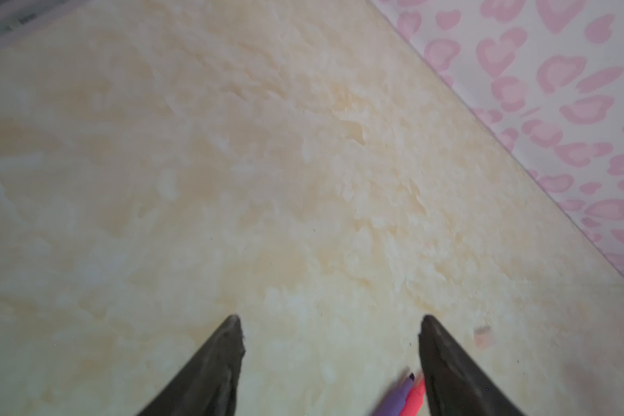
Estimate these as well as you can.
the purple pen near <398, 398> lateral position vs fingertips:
right: 7.0 centimetres
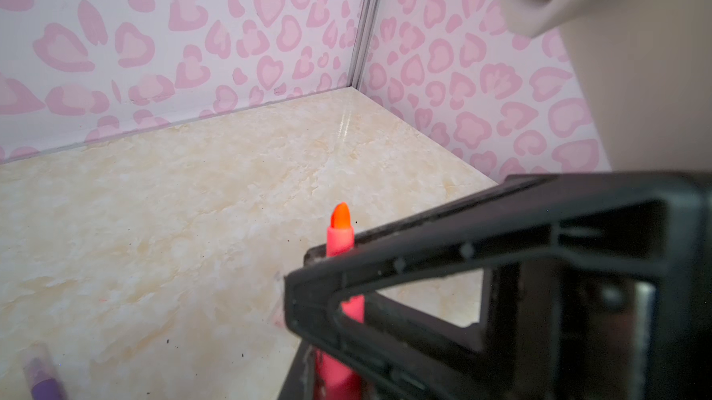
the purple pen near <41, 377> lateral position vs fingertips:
left: 26.2 centimetres
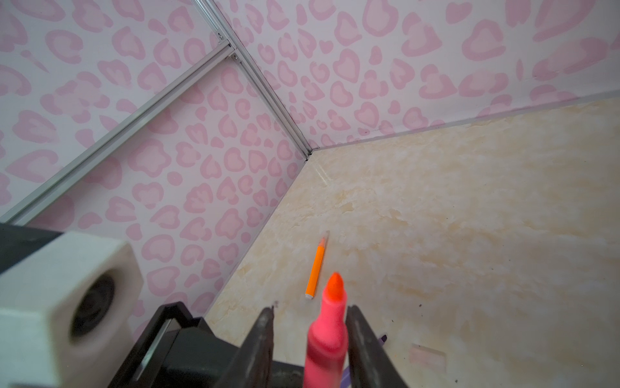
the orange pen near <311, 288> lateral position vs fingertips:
right: 0.9 centimetres
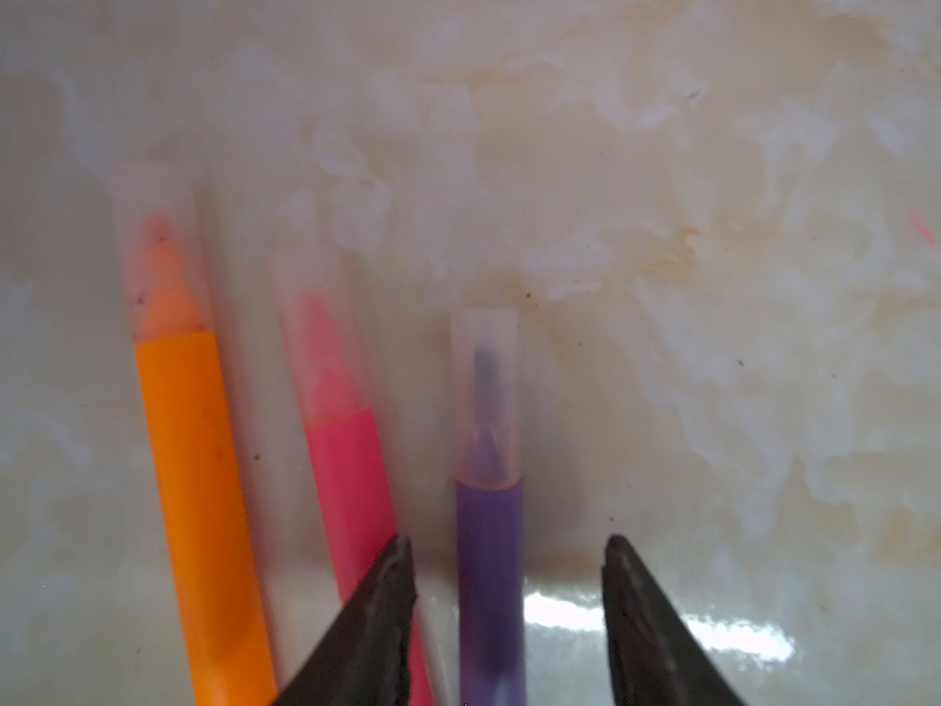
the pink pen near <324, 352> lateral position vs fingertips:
left: 4.1 centimetres
